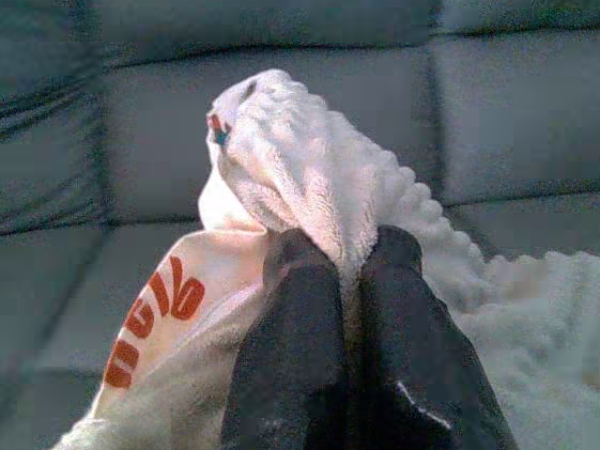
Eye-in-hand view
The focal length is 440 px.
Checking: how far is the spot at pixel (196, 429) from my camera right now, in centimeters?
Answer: About 7.4 cm from the camera.
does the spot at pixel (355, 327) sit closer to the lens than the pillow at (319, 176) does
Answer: Yes.
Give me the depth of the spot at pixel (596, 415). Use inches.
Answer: The camera is 3.1 in from the spot at pixel (596, 415).
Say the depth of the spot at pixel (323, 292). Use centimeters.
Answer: 6.9 cm.
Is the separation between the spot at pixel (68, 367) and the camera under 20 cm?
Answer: No.
